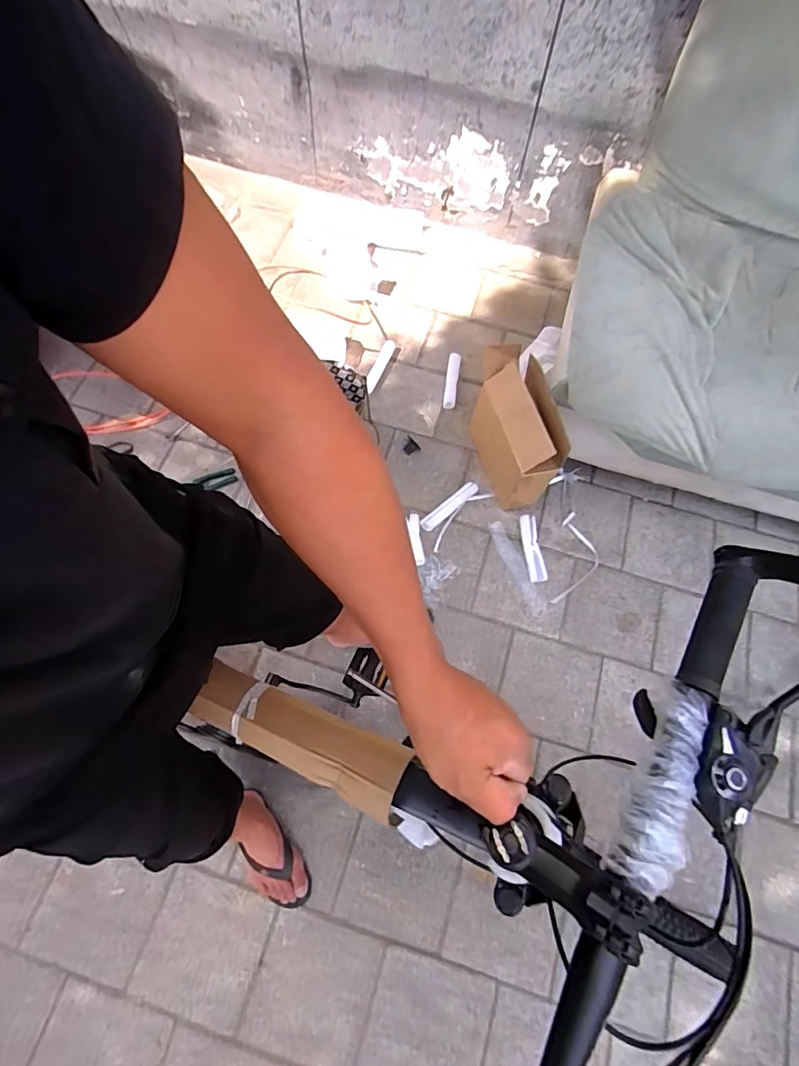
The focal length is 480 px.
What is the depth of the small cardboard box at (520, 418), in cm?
135.0
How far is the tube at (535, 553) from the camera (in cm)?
138.1
